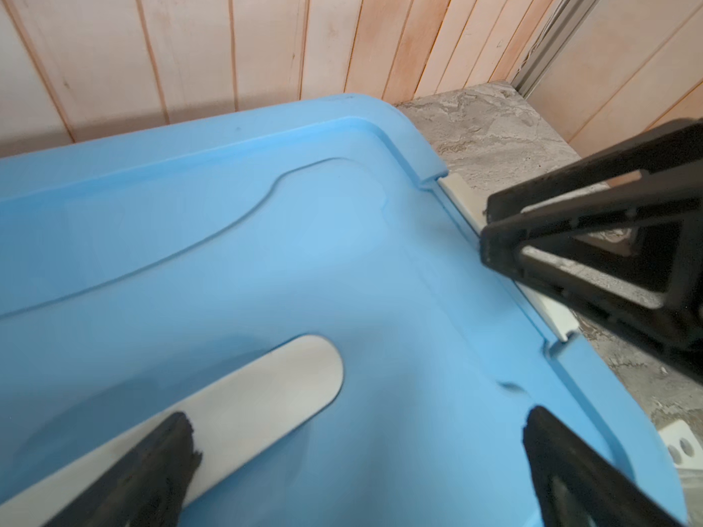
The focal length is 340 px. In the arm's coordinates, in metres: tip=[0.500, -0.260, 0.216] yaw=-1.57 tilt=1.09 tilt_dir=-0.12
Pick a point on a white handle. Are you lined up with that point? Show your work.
White handle: pixel (270, 389)
Where the gripper would land if lowered vertically: (337, 440)
Offset right in the image ≈ -0.024 m
Offset up in the image ≈ 0.013 m
Image right, in the arm's axes = (cos(yaw), sin(yaw)) = (cos(-1.57), sin(-1.57)) = (0.001, -1.000)
Image up, in the arm's axes = (-sin(yaw), cos(yaw)) = (1.000, 0.001)
Move = offset right * image right + offset up * image up = -0.024 * (0.001, -1.000) + 0.013 * (1.000, 0.001) = (0.013, 0.024) m
Goal = tip + move = (0.500, -0.260) + (0.013, 0.024) = (0.513, -0.236) m
Distance to move = sqrt(0.013^2 + 0.024^2) = 0.027 m
Lined up (within 0.02 m)? 0.027 >= 0.02, so no
